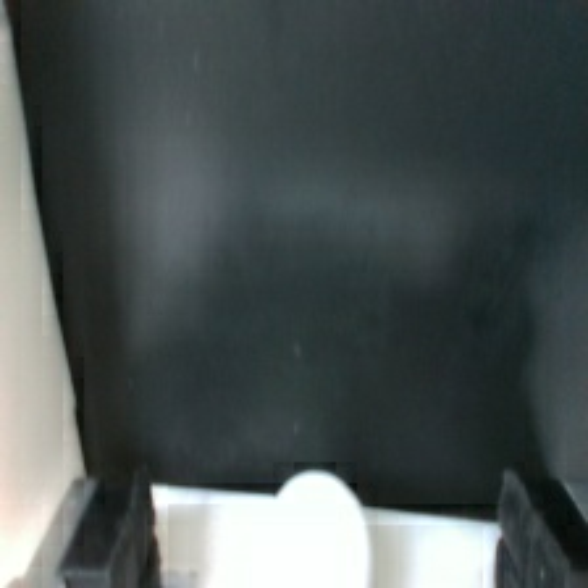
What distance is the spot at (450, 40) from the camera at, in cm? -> About 7.4 cm.
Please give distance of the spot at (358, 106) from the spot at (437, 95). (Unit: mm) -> About 14 mm apart.
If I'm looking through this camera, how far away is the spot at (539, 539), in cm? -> Close to 7.2 cm.
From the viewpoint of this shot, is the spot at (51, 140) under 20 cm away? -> Yes
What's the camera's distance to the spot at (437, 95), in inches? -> Close to 3.0 in.
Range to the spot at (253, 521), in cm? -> 9.3 cm from the camera.
